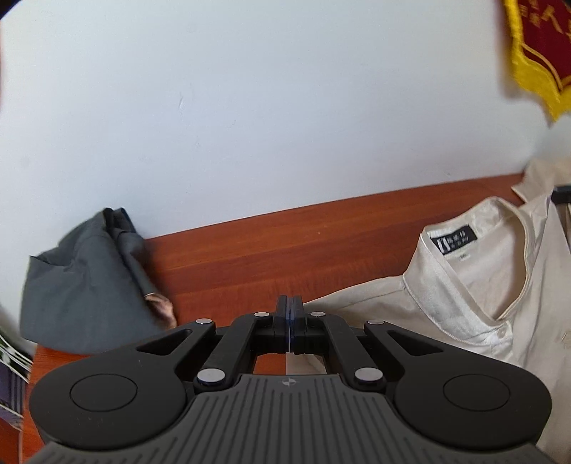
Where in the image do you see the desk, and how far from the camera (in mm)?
(271, 250), 456 mm

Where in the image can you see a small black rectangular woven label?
[457, 238]

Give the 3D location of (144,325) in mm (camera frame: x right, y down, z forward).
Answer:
(-196, 120, 304)

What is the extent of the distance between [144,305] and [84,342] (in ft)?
0.455

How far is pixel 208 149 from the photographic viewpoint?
0.425 meters

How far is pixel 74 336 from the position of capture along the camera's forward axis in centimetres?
29.5

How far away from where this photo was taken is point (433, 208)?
0.485 meters

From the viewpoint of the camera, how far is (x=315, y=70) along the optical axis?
0.363 m

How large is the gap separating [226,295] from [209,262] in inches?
3.26

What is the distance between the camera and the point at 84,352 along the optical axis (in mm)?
296

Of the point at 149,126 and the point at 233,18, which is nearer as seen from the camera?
the point at 233,18

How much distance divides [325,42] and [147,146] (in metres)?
0.340

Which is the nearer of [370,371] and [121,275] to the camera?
[370,371]

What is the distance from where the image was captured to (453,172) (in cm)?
53.5

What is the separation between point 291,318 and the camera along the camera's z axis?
111 mm

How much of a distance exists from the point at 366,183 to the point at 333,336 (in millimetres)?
480

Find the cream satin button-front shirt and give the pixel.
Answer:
(475, 282)

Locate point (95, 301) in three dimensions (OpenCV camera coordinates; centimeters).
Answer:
(-29.1, 9.8, 30.9)

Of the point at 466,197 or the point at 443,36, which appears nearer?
the point at 443,36

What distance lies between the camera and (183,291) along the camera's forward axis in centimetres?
40.9
